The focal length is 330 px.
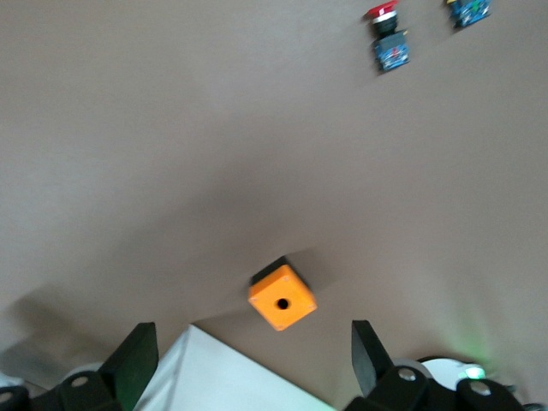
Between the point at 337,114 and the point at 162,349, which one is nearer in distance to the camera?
the point at 337,114

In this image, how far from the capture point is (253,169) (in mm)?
495

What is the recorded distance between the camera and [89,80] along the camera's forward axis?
0.444m

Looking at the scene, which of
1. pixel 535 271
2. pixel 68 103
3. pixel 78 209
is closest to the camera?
pixel 68 103

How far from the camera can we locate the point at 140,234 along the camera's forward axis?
0.522 meters

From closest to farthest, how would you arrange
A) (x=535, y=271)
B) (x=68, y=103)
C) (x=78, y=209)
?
1. (x=68, y=103)
2. (x=78, y=209)
3. (x=535, y=271)

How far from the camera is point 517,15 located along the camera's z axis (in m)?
0.437

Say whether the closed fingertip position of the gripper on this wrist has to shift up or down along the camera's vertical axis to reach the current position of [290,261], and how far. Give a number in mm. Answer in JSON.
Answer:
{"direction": "down", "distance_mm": 31}

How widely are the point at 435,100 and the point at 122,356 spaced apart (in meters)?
0.496

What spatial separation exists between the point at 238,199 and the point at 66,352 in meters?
0.430

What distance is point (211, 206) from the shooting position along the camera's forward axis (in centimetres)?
51.1

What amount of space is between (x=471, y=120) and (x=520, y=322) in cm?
40.3

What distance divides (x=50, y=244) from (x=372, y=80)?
1.797 ft

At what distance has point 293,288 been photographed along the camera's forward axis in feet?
1.624

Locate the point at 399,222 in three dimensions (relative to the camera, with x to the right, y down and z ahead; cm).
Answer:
(19.9, 2.5, 53.3)

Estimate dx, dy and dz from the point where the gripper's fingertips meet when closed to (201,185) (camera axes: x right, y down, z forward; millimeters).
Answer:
(-101, -92, 336)

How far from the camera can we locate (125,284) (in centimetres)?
55.1

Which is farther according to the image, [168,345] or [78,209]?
[168,345]

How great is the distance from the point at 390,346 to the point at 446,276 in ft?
0.552

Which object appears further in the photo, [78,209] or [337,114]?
[78,209]

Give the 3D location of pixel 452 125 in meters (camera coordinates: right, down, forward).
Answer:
(0.259, -0.120, 0.483)

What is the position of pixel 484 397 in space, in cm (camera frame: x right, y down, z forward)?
(5.7, 5.3, 9.1)

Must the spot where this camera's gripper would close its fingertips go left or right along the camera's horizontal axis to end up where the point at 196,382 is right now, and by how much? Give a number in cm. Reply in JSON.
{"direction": "left", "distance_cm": 10.5}

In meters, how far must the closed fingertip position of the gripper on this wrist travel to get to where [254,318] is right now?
0.444

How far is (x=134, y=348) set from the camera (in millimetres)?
126

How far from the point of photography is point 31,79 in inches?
17.33

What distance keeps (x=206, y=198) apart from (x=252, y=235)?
92mm
